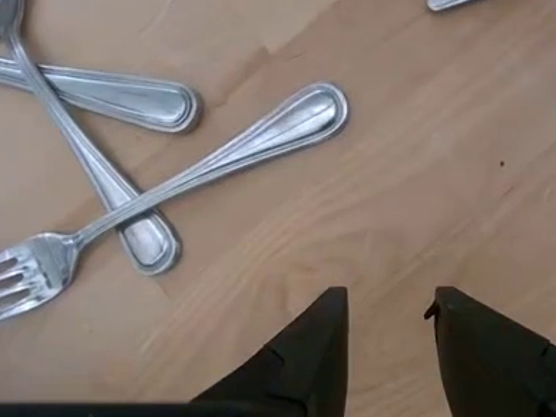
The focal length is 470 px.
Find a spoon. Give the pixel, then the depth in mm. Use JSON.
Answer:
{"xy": [39, 89], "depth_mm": 207}

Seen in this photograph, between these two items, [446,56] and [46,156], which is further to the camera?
[46,156]

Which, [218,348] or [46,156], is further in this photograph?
[46,156]

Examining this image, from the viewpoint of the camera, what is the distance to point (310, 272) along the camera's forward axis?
0.173 metres

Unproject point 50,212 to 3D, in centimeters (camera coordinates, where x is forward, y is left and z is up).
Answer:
(20.6, 9.3, -0.2)

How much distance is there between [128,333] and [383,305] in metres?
0.102

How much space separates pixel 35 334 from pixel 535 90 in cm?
21.8

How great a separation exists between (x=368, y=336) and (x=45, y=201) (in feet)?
0.473

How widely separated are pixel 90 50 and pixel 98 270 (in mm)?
91

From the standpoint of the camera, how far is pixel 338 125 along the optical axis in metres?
0.173

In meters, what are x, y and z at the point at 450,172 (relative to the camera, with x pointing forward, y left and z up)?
(0.161, -0.062, 0.013)

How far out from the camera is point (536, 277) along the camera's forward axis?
0.491ft

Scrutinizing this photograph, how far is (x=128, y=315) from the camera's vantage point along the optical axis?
0.193 meters

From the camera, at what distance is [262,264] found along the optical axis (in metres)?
0.178

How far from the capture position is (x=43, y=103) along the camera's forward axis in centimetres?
20.6

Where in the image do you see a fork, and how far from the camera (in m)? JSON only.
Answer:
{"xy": [96, 225], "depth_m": 0.196}

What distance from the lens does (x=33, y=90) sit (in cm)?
20.8

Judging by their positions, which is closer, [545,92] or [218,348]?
[545,92]

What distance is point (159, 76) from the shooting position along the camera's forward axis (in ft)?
0.648
